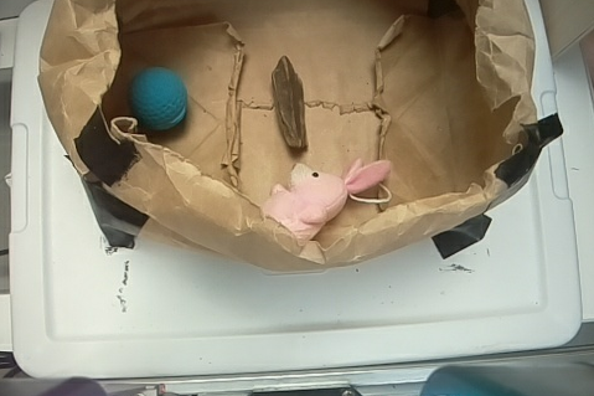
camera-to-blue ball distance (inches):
10
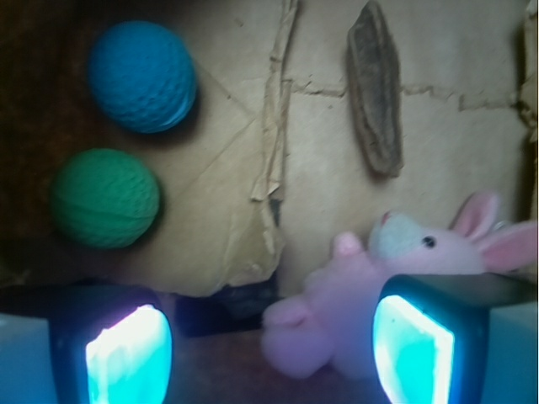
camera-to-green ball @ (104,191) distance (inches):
4
